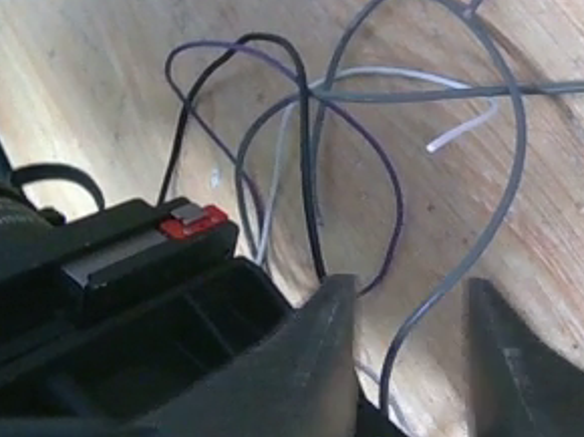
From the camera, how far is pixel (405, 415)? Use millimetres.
258
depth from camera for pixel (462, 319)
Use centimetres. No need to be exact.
24
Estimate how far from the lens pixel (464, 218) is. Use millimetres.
235
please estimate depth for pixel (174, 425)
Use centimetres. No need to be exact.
8
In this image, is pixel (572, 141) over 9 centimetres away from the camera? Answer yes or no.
yes
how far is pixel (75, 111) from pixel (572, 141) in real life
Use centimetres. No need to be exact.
25
